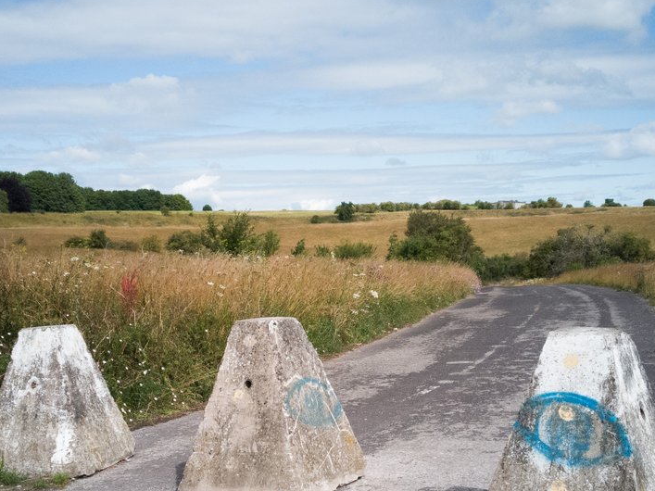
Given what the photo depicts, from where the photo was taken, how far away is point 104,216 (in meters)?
54.4

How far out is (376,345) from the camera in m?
15.5

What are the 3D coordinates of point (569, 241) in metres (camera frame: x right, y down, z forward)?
(20.95, -0.32, 71.38)

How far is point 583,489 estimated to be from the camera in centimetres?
453

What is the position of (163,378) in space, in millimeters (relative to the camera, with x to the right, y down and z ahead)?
(-2083, 1690, 10109)

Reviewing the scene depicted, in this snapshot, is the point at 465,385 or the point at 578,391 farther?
the point at 465,385

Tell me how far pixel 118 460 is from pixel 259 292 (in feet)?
20.2

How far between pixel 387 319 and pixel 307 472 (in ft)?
42.2

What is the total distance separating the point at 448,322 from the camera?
65.1ft

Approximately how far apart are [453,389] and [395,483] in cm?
434

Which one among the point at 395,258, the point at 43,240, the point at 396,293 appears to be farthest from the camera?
the point at 395,258

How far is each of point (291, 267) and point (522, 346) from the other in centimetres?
483

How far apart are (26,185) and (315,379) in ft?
177

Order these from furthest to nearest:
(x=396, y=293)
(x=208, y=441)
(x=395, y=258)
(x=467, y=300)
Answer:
(x=395, y=258), (x=467, y=300), (x=396, y=293), (x=208, y=441)

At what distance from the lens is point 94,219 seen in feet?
172

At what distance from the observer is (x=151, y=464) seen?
23.0ft

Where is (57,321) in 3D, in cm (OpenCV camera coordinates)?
(-351, 98, 1032)

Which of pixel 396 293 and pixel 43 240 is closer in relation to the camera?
pixel 43 240

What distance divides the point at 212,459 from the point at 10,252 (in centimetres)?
708

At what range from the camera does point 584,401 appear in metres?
4.61

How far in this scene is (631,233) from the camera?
69704mm

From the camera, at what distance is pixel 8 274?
10.6 m

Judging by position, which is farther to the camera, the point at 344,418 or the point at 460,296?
the point at 460,296
